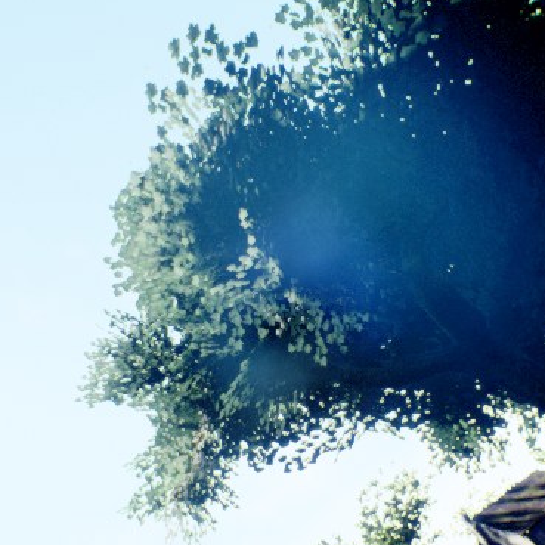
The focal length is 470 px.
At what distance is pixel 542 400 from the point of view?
74.6 feet

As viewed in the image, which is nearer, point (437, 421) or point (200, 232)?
point (200, 232)

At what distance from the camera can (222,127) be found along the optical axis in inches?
873

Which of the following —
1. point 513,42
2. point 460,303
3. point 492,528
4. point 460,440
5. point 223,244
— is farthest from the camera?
point 492,528

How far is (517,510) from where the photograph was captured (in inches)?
1830

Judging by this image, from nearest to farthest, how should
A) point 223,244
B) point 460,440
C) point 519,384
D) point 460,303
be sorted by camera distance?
point 223,244, point 460,303, point 519,384, point 460,440

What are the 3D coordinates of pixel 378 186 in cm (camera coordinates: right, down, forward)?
(494, -384, 2225)

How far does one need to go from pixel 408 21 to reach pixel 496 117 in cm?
493

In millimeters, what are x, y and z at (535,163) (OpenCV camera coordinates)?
(13196, -5346, 24061)

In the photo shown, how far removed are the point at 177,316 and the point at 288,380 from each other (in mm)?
7068

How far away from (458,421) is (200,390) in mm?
16676

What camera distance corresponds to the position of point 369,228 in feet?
75.1

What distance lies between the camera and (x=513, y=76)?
19.1m

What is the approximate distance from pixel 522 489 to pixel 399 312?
34507 mm

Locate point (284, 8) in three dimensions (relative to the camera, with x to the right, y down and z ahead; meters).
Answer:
(0.48, -9.65, 18.65)

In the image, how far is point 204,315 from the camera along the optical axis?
23.0 meters

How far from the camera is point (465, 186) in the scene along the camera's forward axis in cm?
2188

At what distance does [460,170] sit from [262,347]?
11.5 metres

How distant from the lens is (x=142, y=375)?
88.4ft

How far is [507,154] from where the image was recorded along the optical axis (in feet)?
70.8

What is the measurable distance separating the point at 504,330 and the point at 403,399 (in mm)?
10801

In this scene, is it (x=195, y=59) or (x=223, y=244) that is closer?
(x=223, y=244)

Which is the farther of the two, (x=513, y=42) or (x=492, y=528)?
(x=492, y=528)
